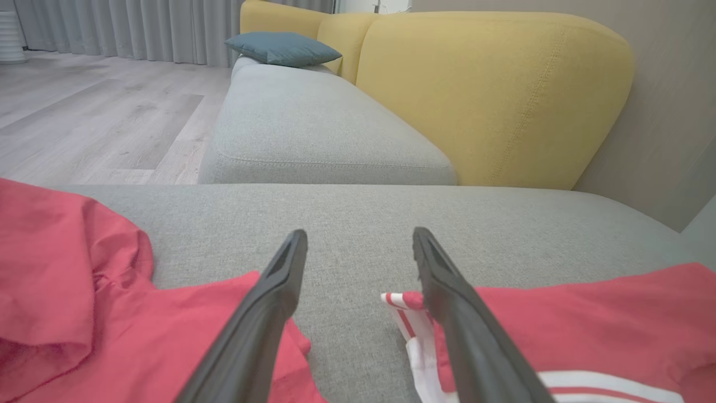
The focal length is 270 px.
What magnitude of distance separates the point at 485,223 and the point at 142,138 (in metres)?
1.488

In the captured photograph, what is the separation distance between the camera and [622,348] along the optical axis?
176 mm

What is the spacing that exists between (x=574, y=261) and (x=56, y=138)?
1763 millimetres

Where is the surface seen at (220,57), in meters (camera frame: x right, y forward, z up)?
(-1.533, 2.976, 1.738)

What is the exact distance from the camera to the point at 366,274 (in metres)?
0.229

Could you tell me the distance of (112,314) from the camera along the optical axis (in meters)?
0.155

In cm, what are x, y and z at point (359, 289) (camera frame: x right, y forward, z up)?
(0.1, 21.5, -6.0)

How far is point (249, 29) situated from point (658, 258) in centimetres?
284.5

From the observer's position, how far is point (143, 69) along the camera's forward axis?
7.850 ft

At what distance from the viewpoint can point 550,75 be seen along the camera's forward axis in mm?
515

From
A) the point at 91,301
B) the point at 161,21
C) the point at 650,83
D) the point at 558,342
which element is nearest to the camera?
the point at 91,301

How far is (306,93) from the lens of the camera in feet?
2.727

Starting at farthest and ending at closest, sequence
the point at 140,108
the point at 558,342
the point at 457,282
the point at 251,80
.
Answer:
the point at 140,108 > the point at 251,80 > the point at 558,342 > the point at 457,282

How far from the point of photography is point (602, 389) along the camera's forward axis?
0.147m

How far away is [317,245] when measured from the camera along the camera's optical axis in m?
0.252

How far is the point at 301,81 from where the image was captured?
101.1cm

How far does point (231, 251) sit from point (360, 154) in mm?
385

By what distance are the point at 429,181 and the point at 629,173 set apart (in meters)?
0.483

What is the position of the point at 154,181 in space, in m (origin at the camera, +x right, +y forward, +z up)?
(-0.721, 0.948, 0.116)

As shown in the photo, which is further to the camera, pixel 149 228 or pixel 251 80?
pixel 251 80

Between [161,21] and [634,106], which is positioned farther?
[161,21]

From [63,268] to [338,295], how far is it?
17.4 centimetres

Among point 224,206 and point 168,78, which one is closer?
point 224,206
